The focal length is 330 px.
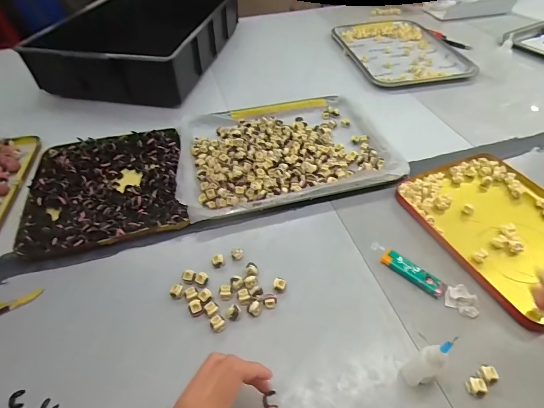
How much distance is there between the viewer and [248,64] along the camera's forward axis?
2.649 feet

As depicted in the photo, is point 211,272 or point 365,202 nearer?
point 211,272

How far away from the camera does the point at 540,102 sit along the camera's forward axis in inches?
28.28

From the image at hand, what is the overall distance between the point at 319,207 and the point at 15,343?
1.355 feet

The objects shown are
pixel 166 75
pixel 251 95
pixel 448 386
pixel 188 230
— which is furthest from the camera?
pixel 251 95

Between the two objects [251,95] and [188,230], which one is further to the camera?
[251,95]

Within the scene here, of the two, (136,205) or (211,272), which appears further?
(136,205)

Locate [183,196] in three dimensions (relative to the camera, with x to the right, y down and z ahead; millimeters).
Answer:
(-126, -11, 465)

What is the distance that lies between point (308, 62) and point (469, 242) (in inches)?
22.02

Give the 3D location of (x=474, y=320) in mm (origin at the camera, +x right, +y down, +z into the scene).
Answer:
(232, 134, 381)

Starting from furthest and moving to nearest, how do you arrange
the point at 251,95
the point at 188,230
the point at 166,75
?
the point at 251,95, the point at 166,75, the point at 188,230

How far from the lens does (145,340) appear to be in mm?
396

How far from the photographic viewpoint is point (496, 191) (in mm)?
517

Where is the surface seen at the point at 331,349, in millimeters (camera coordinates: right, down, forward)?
(65, 160, 366)

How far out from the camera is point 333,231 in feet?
1.549

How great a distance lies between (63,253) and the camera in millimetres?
437

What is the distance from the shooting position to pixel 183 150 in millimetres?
534

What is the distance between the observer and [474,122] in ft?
2.578

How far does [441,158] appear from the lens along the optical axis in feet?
1.837

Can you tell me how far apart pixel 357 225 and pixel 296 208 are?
0.300 ft

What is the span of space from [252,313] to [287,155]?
26.8cm

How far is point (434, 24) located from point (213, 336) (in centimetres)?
105.9

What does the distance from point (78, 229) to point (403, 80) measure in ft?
2.354
